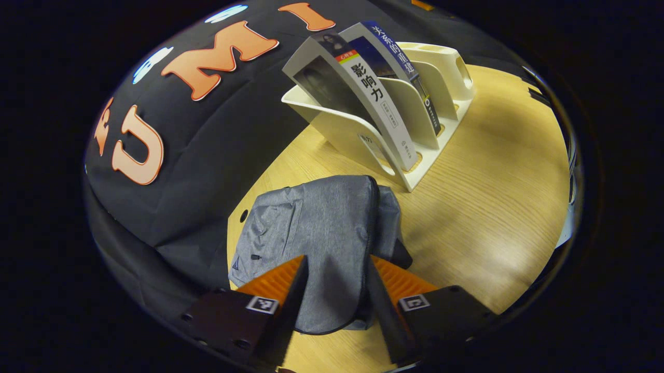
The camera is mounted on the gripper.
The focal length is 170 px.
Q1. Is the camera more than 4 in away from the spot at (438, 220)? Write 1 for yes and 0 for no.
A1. 1

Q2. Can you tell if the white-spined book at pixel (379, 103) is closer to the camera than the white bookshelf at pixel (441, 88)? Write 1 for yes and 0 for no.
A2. 1

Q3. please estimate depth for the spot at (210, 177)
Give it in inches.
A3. It's roughly 20.2 in from the lens.

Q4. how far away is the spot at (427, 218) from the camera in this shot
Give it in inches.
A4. Depth: 7.3 in.

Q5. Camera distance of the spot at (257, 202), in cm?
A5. Around 44.7 cm.

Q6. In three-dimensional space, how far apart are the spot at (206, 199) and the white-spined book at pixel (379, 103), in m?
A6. Best guess: 0.704 m.

